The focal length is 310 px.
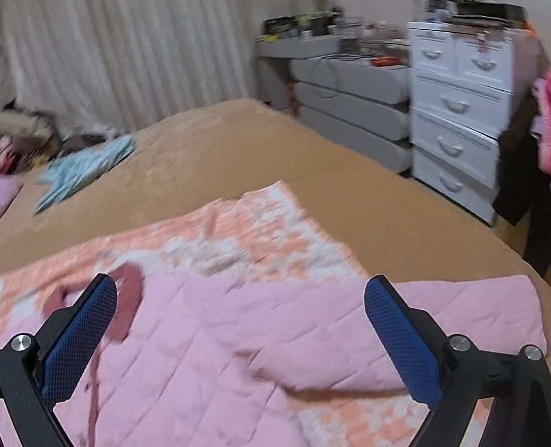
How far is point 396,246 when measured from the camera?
0.52 metres

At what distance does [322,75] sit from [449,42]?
992 mm

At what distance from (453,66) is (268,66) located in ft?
6.72

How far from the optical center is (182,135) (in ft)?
4.21

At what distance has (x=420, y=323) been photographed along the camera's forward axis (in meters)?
0.08

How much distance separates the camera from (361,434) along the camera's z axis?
0.28 m

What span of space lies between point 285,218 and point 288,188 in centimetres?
13.2

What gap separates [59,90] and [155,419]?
2746 mm

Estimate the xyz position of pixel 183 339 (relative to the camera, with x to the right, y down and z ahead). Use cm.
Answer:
(-12.9, 17.4, 41.1)

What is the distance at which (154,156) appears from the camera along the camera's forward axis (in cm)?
112.6

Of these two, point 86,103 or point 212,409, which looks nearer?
point 212,409

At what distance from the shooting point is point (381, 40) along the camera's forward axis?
60.47 inches

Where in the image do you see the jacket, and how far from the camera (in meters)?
[193, 363], 0.376 meters

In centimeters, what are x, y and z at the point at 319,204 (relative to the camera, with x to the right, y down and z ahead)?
(9.9, -4.1, 67.0)

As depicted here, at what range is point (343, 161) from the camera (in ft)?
2.68

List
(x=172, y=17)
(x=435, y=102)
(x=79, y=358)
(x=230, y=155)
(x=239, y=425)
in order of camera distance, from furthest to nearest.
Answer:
(x=172, y=17) > (x=435, y=102) > (x=230, y=155) > (x=239, y=425) > (x=79, y=358)

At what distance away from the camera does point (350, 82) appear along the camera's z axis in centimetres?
157.0

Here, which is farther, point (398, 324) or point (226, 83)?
point (226, 83)
